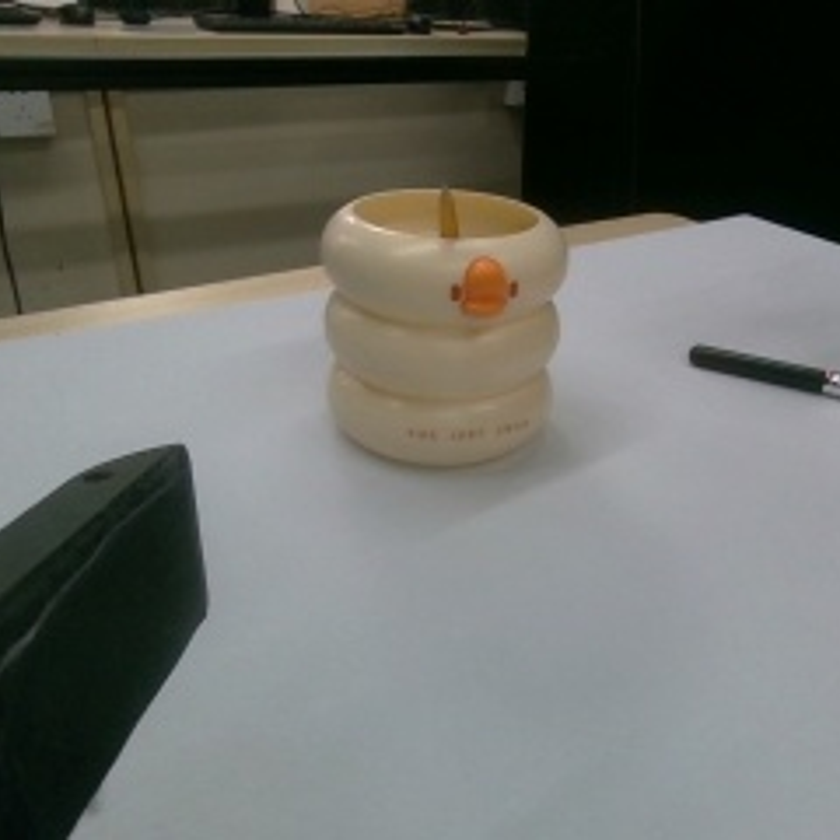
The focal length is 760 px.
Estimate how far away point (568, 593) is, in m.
0.27
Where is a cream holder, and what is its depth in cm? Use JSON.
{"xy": [442, 313], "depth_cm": 28.4}
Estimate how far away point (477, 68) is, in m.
1.30
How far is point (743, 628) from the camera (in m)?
0.26
